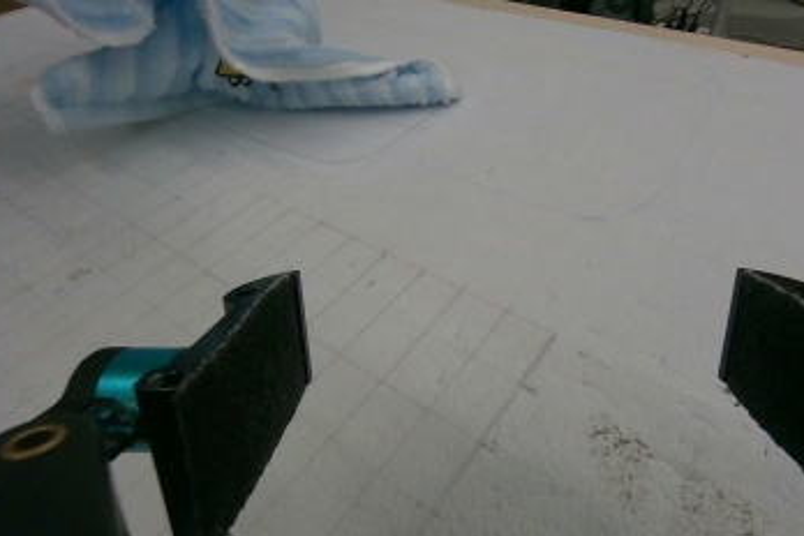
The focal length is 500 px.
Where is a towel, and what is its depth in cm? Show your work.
Location: (236, 51)
Edges: (51, 65), (435, 65)
Span in pixels = 435 - 51 = 384 px
True span ≈ 20.0 cm
Distance from the camera = focal length · true span / span in pixels = 500 · 20.0 / 384 = 26.0 cm
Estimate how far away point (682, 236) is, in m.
0.205
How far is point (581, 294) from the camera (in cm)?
18.6
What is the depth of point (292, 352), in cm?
9.5
